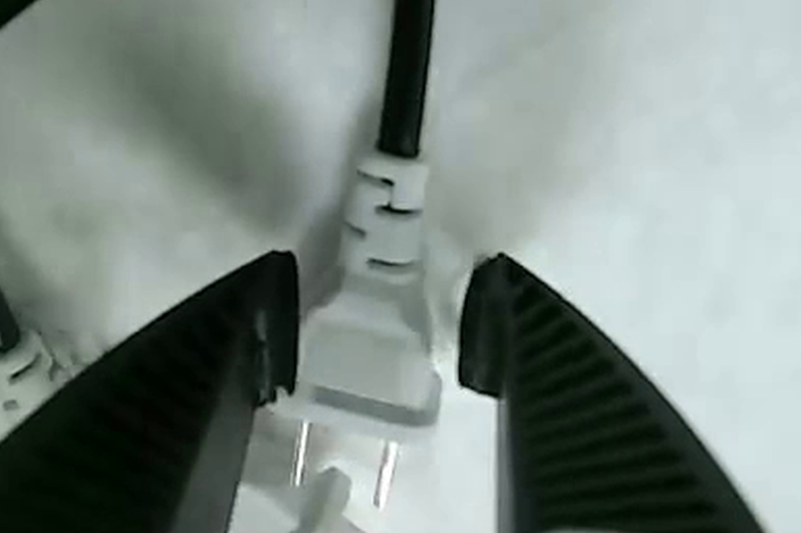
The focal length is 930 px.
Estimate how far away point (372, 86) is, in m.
0.12
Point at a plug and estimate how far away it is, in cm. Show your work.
Pixel: (370, 382)
Opposite edges: (313, 309), (432, 346)
Span in pixels = sqrt((432 - 313)^2 + (346 - 309)^2) = 125 px
True span ≈ 1.7 cm
Depth = focal length * true span / span in pixels = 930 * 1.7 / 125 = 12.6 cm
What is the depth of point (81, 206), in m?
0.13
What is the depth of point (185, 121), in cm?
12.0
